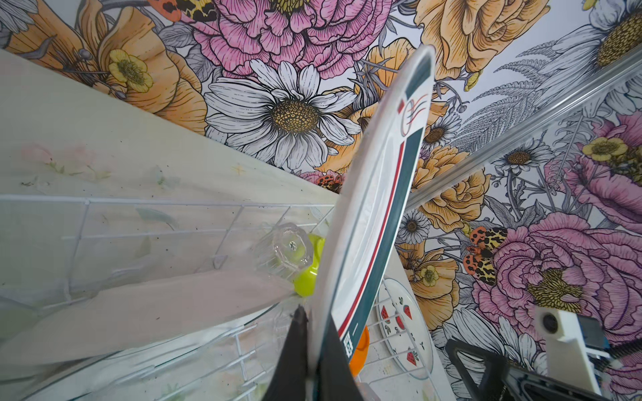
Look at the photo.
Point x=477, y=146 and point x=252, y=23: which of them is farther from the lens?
point x=477, y=146

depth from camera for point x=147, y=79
about 38.2 centimetres

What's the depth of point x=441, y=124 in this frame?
about 59.8 centimetres

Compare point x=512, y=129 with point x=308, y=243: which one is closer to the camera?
point x=308, y=243

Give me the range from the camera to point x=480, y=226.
about 68.3 centimetres

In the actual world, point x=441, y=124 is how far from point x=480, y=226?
about 32.5 centimetres

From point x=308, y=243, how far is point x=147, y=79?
about 37.3 centimetres

